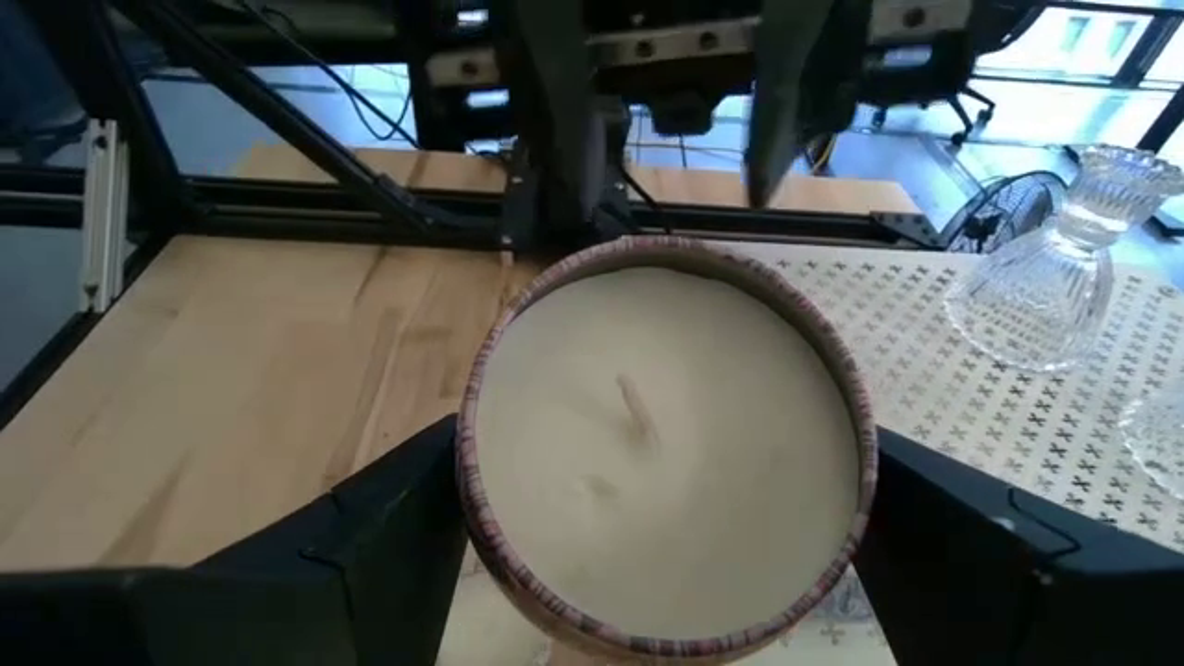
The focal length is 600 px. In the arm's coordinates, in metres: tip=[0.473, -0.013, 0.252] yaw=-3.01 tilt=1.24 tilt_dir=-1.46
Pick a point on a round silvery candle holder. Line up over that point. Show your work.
Round silvery candle holder: at (665, 444)
Spot straight below the gripper: (662, 435)
Offset right in the picture ≈ -0.003 m
Offset up in the picture ≈ -0.019 m
Picture right, in the arm's axes = (cos(yaw), sin(yaw)) = (cos(-3.01), sin(-3.01)) = (-0.991, -0.131)
Picture up, in the arm's axes = (-sin(yaw), cos(yaw)) = (0.131, -0.991)
Move = offset right × picture right + offset up × picture up = -0.003 × (-0.991, -0.131) + (-0.019) × (0.131, -0.991) = (0.000, 0.019) m
Target = tip + move = (0.473, -0.013) + (0.000, 0.019) = (0.473, 0.006) m
Length of the move = √(0.000² + 0.019²) = 0.019 m
Lined up already (within 0.02 m)? 0.019 < 0.02, so yes
